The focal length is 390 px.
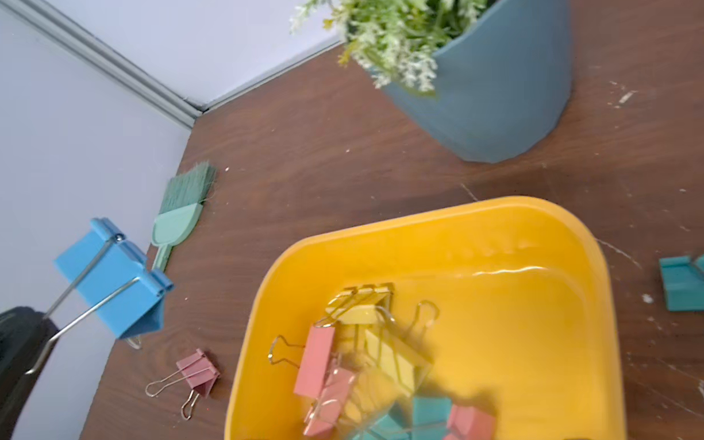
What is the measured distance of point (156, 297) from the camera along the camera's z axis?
17.4 cm

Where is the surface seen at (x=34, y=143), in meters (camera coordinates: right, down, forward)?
(-0.431, -0.096, 0.598)

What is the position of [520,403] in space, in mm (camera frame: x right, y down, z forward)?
(101, 102, 214)

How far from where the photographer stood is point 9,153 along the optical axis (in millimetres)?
578

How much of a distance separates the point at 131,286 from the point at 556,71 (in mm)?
257

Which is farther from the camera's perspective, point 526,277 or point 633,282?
point 526,277

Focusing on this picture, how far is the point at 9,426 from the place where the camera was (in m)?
0.165

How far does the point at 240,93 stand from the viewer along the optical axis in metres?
0.694

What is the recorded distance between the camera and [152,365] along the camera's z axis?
503mm

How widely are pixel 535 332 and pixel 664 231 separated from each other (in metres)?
0.092

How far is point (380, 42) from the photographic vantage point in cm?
19.9

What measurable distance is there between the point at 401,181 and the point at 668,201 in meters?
0.205

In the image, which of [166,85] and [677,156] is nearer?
[677,156]

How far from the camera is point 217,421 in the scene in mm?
383

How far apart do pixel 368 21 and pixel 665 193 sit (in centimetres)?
19.8

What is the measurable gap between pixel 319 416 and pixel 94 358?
18.37 inches

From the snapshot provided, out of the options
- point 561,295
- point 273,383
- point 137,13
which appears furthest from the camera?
point 137,13

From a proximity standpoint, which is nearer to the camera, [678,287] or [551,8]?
[678,287]

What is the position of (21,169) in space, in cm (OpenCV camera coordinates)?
(-43.8, -6.1, 58.4)

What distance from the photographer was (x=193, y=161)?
0.700 m

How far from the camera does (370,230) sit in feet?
0.855

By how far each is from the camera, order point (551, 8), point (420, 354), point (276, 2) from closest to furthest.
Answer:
point (551, 8)
point (420, 354)
point (276, 2)

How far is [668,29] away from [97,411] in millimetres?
728
